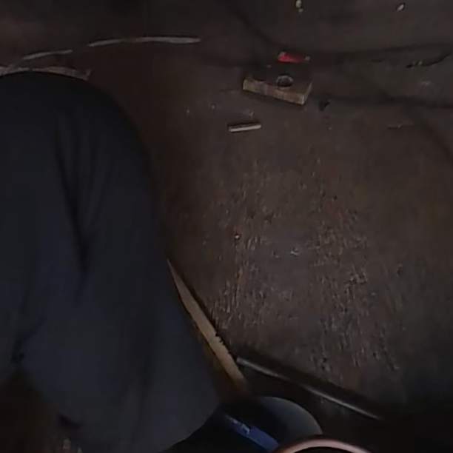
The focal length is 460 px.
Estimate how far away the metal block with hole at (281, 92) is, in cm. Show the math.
Endpoints: (244, 78), (309, 94)
Actual span ≈ 13.6 cm
Apparent span = √((309 − 244)² + (94 − 78)²) = 67 px
Depth = focal length × actual span / apparent span = 460 × 13.6 / 67 = 93.4 cm
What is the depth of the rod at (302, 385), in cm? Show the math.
Endpoints: (235, 358), (382, 417)
Actual span ≈ 21.1 cm
Apparent span = √((382 − 235)² + (417 − 358)²) = 158 px
Depth = focal length × actual span / apparent span = 460 × 21.1 / 158 = 61.4 cm
